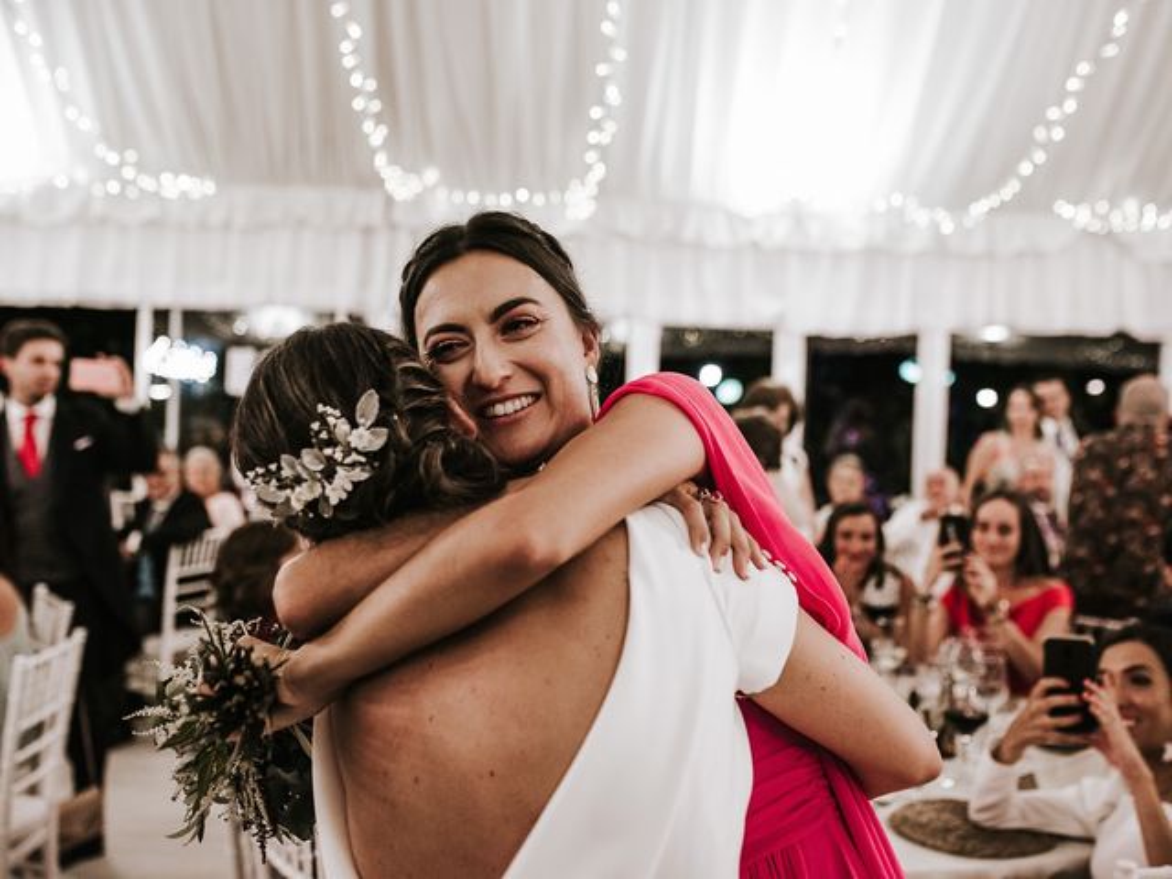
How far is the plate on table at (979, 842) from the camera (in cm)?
205.9
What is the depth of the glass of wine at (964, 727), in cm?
250.4
